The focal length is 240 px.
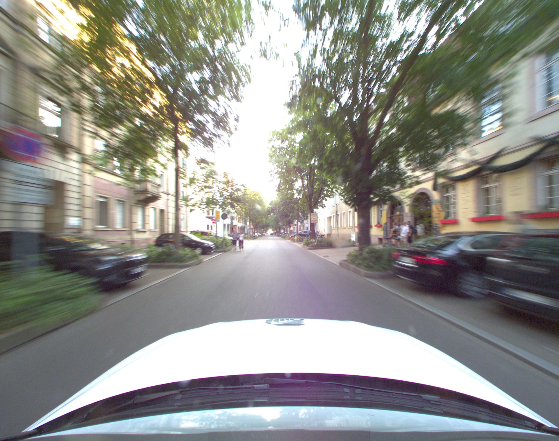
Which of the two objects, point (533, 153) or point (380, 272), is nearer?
point (380, 272)

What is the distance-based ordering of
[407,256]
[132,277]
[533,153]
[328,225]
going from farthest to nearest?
[328,225]
[533,153]
[132,277]
[407,256]

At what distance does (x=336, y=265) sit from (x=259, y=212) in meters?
39.6

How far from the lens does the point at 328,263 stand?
11.6m

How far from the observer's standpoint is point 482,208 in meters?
11.0

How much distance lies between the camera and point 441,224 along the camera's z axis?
43.6 ft

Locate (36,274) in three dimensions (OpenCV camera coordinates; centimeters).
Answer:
(-446, 98, 438)

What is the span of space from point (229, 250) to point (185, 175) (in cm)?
802

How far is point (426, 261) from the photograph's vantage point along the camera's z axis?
5156 millimetres

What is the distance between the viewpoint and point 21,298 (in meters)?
4.25

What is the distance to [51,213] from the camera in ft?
38.4

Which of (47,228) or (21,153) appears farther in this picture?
(47,228)

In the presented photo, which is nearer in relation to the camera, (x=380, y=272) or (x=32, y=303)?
(x=32, y=303)

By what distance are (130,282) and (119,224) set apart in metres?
12.3

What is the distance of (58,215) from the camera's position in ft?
38.4

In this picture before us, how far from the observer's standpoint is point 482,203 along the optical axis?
1099cm

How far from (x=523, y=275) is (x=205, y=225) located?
4513 centimetres

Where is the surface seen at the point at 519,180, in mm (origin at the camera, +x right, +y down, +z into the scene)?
(9356, -1526, 9196)

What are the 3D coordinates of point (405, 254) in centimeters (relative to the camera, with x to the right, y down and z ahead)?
(309, 83, 572)

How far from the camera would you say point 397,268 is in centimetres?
590

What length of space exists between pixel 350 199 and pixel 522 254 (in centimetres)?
622

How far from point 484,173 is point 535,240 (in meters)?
9.27

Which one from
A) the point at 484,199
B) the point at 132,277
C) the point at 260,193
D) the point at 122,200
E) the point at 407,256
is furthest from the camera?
the point at 260,193
